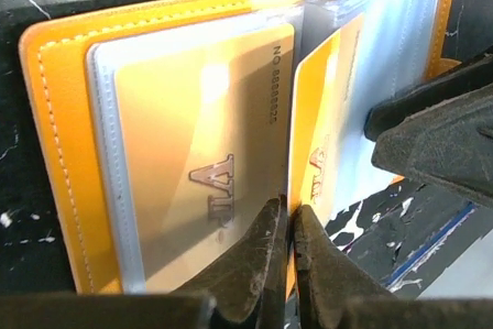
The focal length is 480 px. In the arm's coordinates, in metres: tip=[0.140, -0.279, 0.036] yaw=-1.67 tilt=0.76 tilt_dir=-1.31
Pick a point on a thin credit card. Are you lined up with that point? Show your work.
Thin credit card: at (203, 97)
Where the gripper would land if lowered straight down: (263, 188)
Gap right in the image ≈ -0.017 m
Gap up in the image ≈ 0.041 m
Image right, in the arm's axes = (cos(yaw), sin(yaw)) = (cos(-1.67), sin(-1.67)) = (-0.099, -0.995)
Image up, in the arm's axes = (-sin(yaw), cos(yaw)) = (0.995, -0.099)
Move = gap right × image right + gap up × image up = -0.017 × (-0.099, -0.995) + 0.041 × (0.995, -0.099) = (0.042, 0.013) m
New position = tip + move = (0.140, -0.279) + (0.042, 0.013) = (0.182, -0.266) m
Length of the move = √(0.042² + 0.013²) = 0.044 m
Lined up (within 0.02 m)? 0.044 ≥ 0.02, so no
